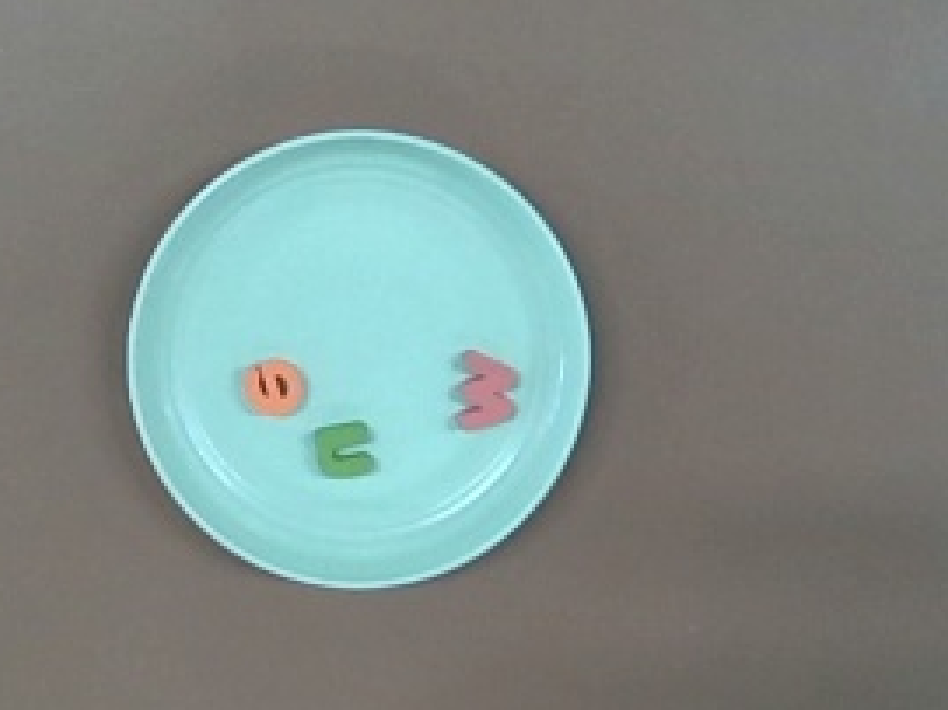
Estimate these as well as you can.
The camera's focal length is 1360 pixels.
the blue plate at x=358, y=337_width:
19.7 cm
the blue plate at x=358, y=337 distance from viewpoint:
59.9 cm
